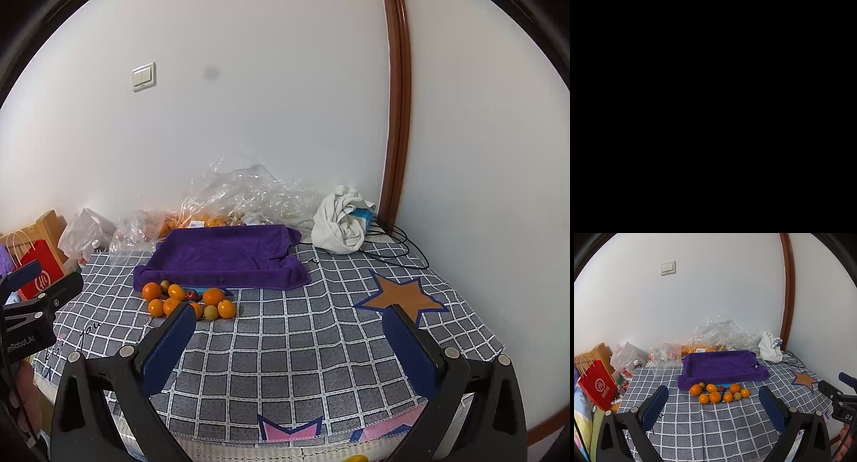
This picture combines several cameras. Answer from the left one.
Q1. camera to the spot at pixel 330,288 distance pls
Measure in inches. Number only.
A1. 16.4

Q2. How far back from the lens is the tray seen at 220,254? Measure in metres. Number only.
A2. 0.529

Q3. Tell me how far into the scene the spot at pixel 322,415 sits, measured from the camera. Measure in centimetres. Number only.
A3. 21.3

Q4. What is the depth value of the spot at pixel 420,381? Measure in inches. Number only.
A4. 2.5

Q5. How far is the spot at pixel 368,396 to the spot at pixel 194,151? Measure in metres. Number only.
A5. 0.735

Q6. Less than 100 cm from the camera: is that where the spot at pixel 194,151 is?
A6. Yes.

